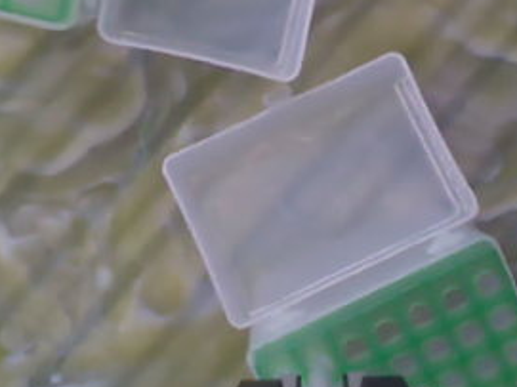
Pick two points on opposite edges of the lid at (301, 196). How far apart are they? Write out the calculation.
Real size: about 15.3 cm
Endpoints: (200, 245), (438, 132)
Apparent size = sqrt((438 - 200)^2 + (245 - 132)^2) = 263 px
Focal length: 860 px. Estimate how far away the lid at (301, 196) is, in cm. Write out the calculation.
Depth = focal length * real size / apparent size = 860 * 15.3 / 263 = 50.0 cm
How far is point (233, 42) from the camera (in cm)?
49.7
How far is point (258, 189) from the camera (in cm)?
50.9
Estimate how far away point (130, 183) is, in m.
0.501
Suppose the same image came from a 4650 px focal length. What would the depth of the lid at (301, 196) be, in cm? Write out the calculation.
Depth = focal length * real size / apparent size = 4650 * 15.3 / 263 = 270.5 cm
